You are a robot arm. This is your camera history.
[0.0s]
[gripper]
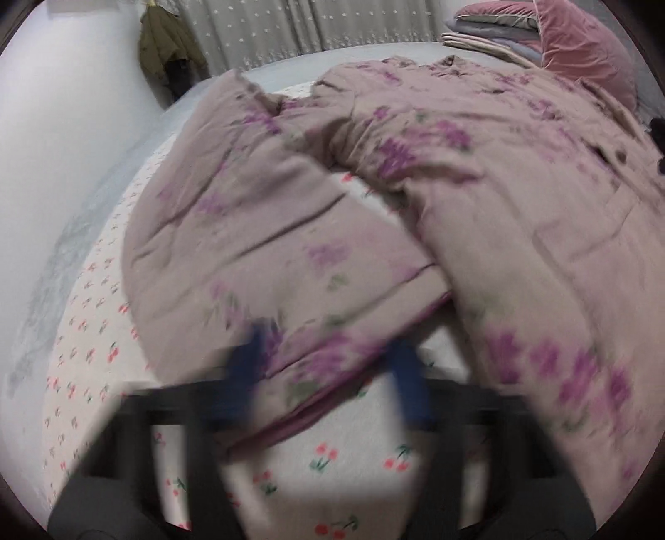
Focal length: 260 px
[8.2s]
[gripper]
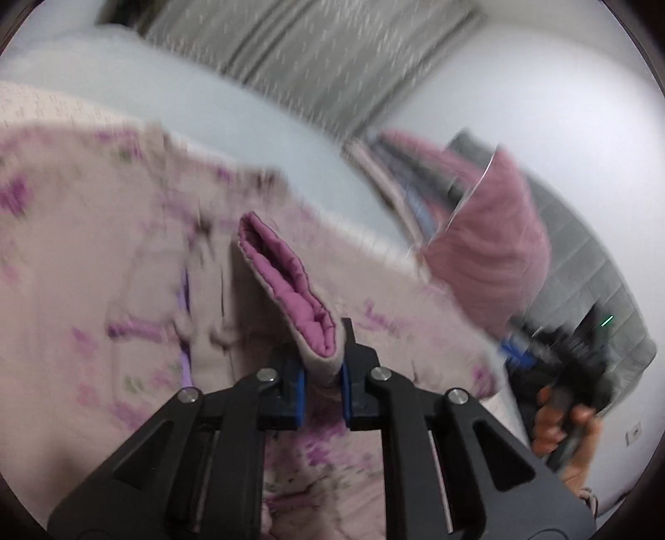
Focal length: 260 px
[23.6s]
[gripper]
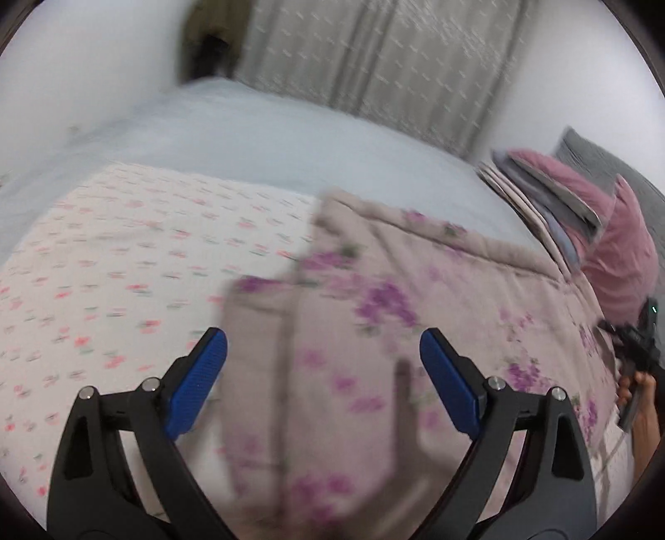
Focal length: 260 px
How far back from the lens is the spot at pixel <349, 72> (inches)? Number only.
60.8
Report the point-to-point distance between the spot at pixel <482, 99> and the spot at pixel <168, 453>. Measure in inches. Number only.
103.5
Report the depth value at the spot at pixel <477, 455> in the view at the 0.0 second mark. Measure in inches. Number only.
2.8
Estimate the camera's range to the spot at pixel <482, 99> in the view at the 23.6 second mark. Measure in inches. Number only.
62.3
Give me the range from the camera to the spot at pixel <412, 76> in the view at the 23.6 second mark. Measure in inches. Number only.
60.9
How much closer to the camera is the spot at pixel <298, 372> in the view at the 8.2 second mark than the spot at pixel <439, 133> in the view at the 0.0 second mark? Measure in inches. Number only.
2.4
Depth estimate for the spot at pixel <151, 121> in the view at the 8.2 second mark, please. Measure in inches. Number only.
14.0
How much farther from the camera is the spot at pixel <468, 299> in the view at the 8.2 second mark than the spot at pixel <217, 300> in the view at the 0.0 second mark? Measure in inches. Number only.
19.0
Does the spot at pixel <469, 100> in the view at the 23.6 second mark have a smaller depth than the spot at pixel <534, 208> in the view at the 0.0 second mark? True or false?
false
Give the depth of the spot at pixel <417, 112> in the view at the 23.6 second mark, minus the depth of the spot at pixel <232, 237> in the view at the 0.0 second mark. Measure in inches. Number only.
63.9
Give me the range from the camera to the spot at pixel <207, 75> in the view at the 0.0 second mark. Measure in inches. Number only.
59.1
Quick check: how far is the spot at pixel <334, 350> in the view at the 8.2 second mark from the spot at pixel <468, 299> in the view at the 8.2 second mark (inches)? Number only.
25.1
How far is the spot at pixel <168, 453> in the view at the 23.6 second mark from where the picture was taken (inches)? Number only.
1.7
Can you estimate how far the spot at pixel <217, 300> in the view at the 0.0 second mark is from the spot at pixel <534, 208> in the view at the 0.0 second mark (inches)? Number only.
6.7
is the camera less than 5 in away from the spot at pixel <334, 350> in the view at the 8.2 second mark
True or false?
true
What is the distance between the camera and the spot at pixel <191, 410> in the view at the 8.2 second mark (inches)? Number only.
2.4
